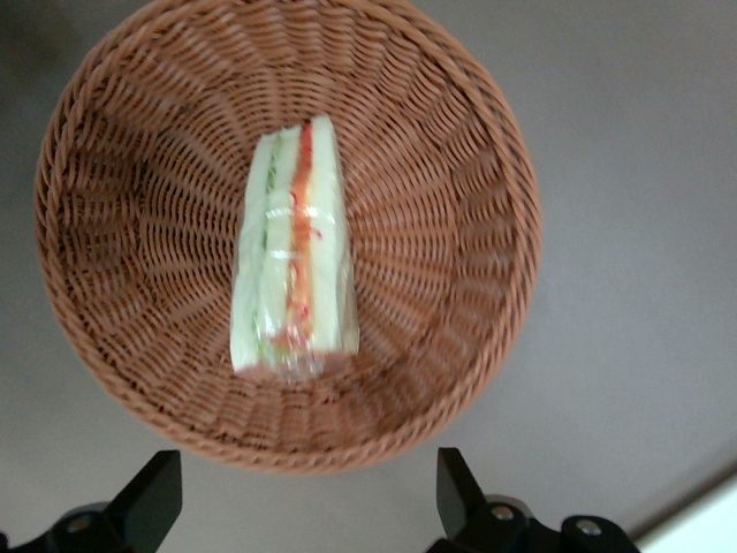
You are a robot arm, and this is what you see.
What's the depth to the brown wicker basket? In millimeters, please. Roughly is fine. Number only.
283
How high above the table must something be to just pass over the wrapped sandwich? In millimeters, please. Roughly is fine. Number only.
131
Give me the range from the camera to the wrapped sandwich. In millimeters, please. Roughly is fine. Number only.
195
